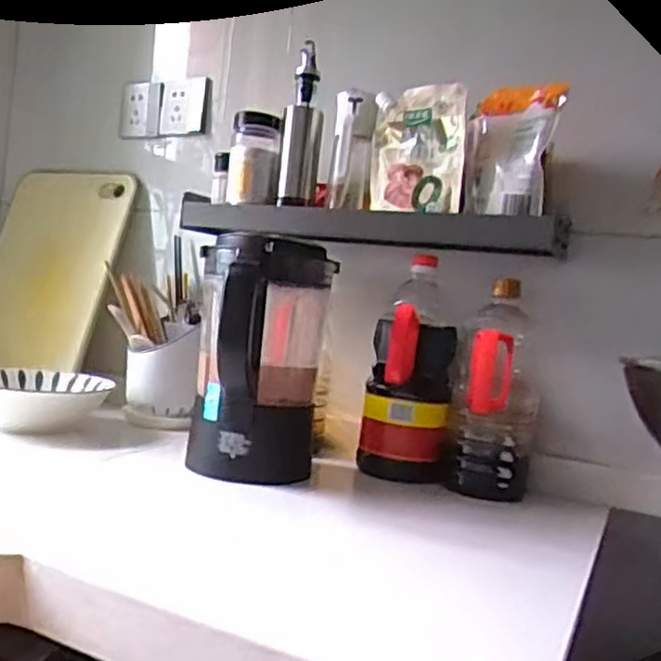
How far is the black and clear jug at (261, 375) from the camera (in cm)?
77.0
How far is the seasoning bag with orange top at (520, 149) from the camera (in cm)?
84.5
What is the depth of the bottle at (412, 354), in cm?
87.3
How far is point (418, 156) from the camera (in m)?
0.84
